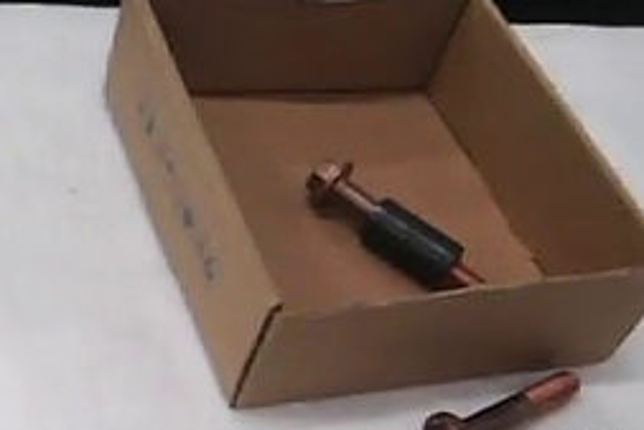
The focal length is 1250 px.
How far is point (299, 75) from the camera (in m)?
0.498
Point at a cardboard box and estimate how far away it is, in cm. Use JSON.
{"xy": [434, 339], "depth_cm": 40.4}
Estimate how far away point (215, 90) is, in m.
0.492
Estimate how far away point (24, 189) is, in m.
0.441
